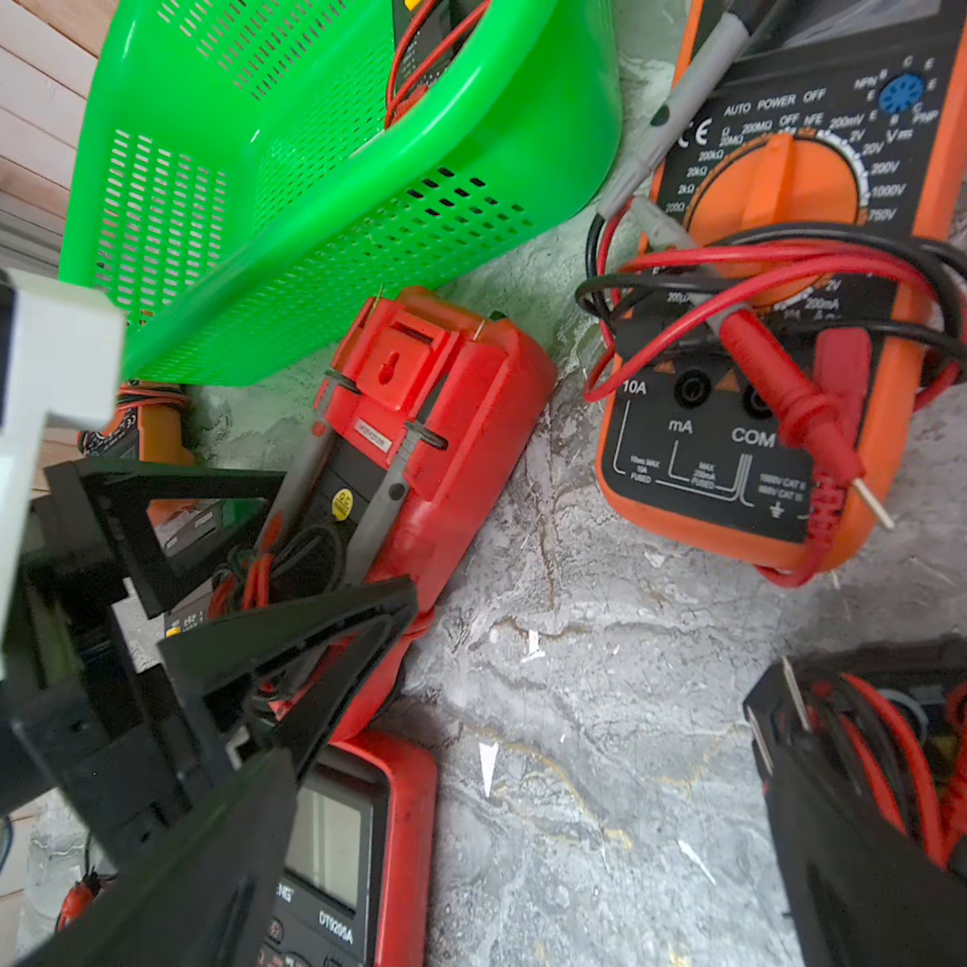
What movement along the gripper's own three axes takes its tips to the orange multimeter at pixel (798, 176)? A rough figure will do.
Right by 7 centimeters / up by 9 centimeters / forward by 9 centimeters

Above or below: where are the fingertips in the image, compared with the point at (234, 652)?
Below

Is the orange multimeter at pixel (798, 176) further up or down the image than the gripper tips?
Up

